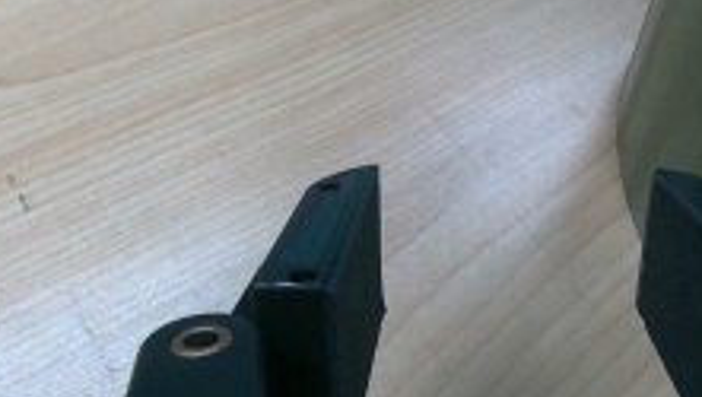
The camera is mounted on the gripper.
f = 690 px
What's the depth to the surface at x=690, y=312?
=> 8.5 cm
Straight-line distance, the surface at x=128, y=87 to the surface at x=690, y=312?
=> 15.4 cm
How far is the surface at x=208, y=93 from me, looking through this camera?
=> 18.9 cm
